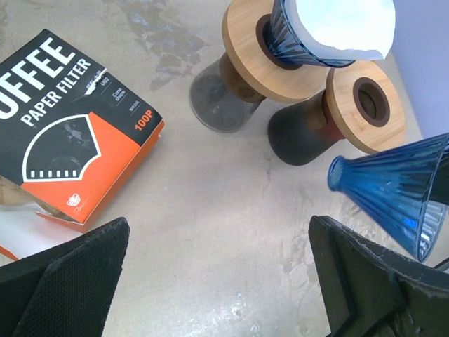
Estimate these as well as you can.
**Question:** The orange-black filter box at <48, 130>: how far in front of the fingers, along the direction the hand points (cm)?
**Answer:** approximately 11.2 cm

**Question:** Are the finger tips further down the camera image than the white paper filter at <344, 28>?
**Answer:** yes

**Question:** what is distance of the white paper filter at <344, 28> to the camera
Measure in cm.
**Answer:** approximately 21.4 cm

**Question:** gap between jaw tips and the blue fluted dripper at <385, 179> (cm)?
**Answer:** approximately 12.9 cm

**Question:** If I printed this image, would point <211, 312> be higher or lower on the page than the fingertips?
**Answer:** lower

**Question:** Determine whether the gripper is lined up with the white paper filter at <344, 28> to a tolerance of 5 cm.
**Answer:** no

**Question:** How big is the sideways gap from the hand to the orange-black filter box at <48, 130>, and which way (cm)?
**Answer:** 15.2 cm to the left

